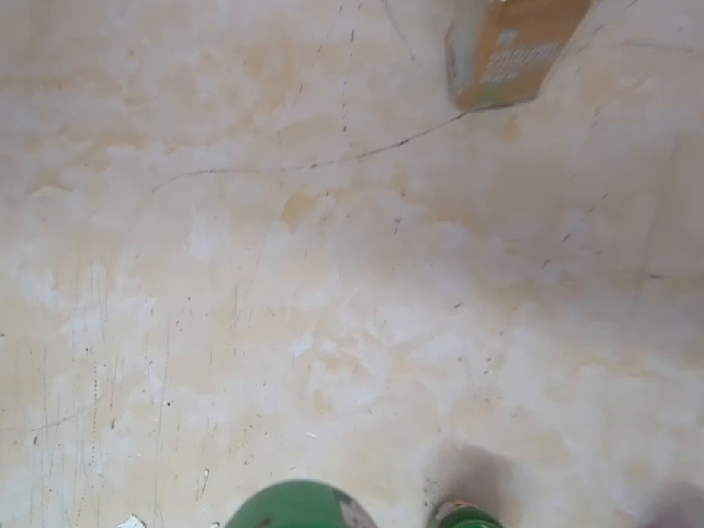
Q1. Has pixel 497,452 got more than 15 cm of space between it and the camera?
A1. yes

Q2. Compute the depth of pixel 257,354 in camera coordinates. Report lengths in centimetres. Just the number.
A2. 25.1

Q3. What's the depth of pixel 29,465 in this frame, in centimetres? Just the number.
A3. 23.9

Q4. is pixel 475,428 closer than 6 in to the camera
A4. no

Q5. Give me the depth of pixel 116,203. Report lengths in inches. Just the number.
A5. 10.5

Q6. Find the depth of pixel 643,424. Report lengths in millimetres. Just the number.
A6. 246

